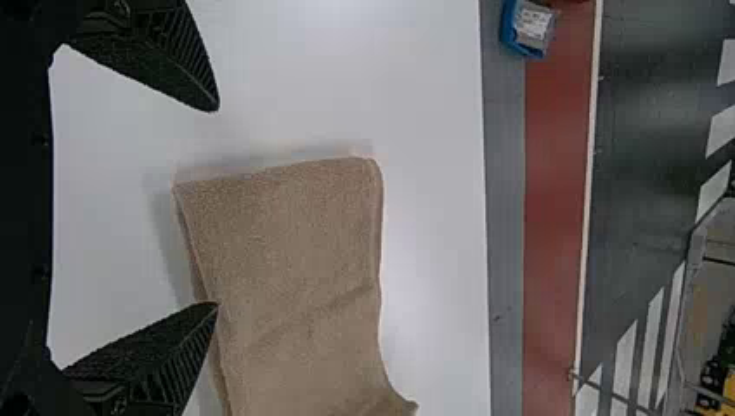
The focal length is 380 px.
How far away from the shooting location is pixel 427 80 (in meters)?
0.414

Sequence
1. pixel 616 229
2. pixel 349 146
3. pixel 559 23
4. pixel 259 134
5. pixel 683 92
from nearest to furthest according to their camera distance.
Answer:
1. pixel 259 134
2. pixel 349 146
3. pixel 559 23
4. pixel 616 229
5. pixel 683 92

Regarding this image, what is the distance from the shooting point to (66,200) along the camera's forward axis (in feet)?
0.769

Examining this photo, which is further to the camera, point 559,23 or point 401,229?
point 559,23

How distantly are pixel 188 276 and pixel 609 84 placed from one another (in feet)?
10.505

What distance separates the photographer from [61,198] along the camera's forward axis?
23.3 centimetres

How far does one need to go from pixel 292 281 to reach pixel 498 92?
6.031 feet

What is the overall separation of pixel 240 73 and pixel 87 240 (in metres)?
0.158

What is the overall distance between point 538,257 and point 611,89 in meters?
1.397

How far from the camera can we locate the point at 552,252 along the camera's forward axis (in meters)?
2.551

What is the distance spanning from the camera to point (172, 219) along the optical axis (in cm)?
27.5

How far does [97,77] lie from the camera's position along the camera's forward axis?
0.235 meters

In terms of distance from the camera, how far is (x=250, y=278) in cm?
29.8

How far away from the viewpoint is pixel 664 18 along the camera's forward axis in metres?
3.195

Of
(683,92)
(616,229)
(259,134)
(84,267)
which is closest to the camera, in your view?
(84,267)

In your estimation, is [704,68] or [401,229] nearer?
[401,229]

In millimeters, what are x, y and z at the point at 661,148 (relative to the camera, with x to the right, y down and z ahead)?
(2946, -586, 3728)

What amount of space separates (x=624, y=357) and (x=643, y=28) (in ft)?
10.842

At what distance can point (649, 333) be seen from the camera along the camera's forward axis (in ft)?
15.016

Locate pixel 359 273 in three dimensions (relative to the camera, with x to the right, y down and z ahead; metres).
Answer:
(-0.008, 0.066, 0.372)

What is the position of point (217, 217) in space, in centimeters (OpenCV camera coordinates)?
(-11.0, 0.8, 27.5)

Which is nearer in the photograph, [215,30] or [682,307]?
[215,30]

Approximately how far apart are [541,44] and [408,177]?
1.750m
